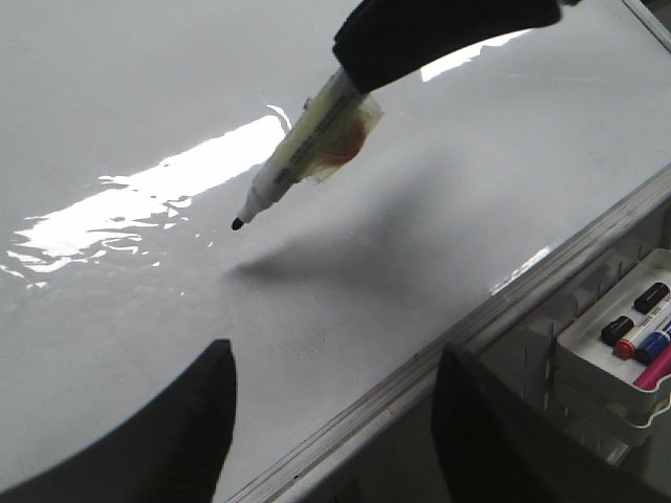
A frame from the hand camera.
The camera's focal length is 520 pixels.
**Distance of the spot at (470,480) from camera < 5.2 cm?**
No.

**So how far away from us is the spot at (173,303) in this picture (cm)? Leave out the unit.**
24.1

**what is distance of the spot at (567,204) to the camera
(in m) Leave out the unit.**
0.351

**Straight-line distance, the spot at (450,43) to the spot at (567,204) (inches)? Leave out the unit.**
8.4

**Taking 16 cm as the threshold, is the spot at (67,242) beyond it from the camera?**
Yes.

